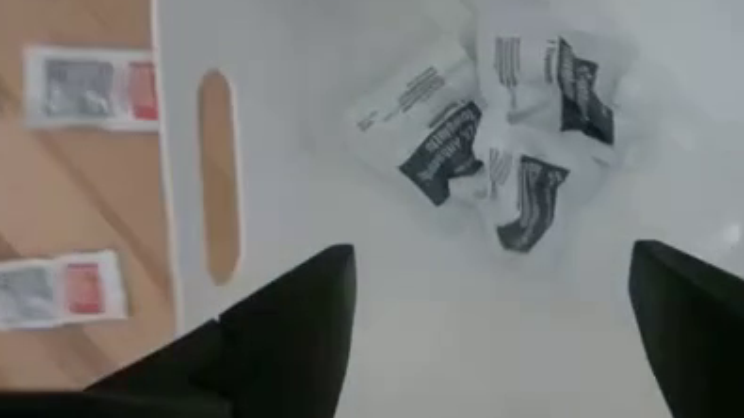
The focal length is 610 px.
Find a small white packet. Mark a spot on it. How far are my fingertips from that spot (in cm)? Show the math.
Where the fingertips would meet: at (490, 262), depth ≈ 10.9 cm
Small white packet: at (63, 290), depth ≈ 24.2 cm
Ahead = object depth - fingertip depth = 24.2 - 10.9 = 13.3 cm
Right of the fingertips ≈ -15.8 cm
Down from the fingertips ≈ 3.5 cm
Total distance = √(ahead² + right² + down²) = √(13.3² + (-15.8)² + 3.5²) = 20.9 cm
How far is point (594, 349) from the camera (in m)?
0.22
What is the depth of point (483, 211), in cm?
20.2
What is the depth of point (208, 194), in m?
0.23
